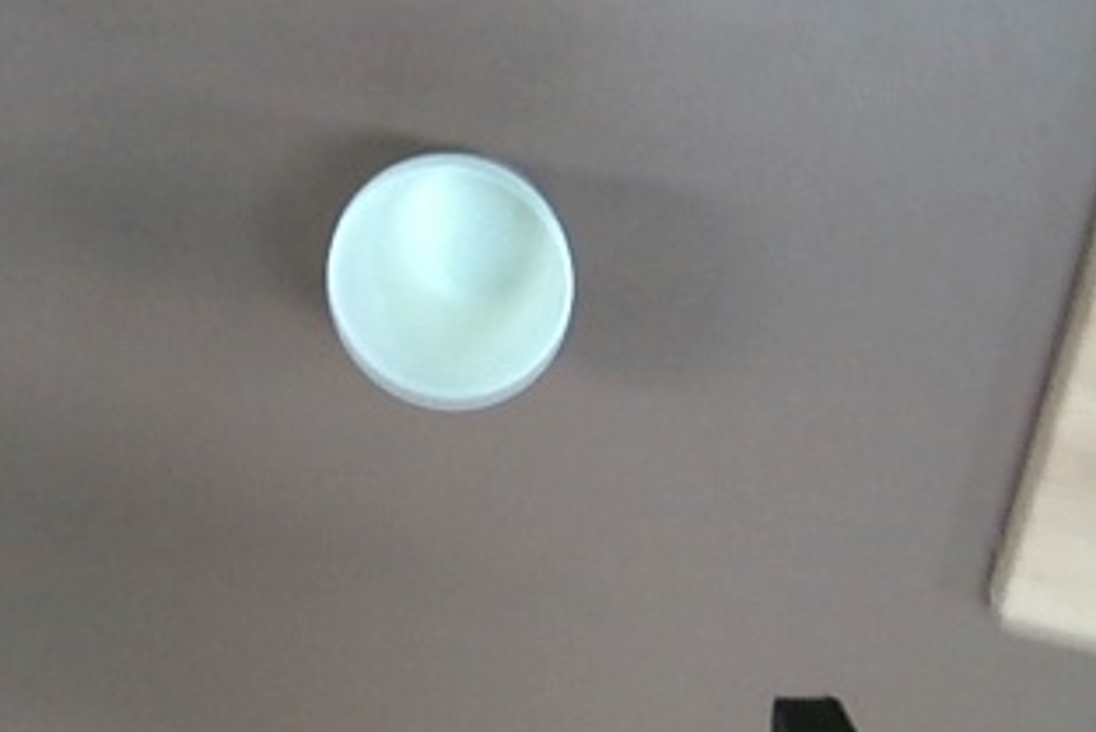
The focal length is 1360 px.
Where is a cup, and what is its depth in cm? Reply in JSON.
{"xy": [446, 257], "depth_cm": 48.2}
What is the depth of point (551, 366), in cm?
50.0
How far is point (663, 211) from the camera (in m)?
0.49
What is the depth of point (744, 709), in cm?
51.5
